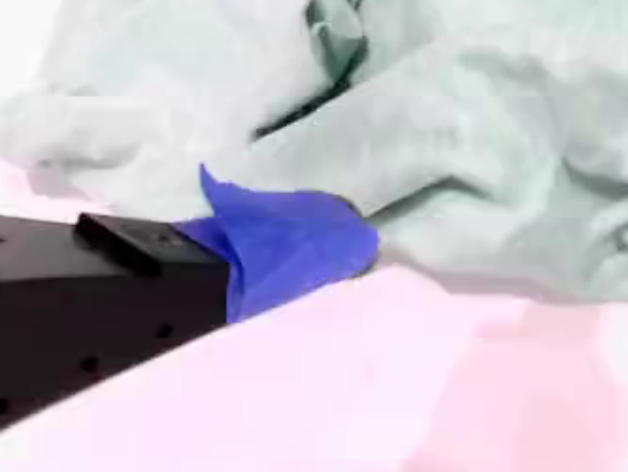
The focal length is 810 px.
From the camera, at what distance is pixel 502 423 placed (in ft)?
0.550

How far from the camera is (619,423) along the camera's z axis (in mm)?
152

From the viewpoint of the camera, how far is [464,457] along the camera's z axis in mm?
171

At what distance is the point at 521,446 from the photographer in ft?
0.537

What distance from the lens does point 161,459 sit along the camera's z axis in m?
0.229

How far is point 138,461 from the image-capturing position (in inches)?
9.22
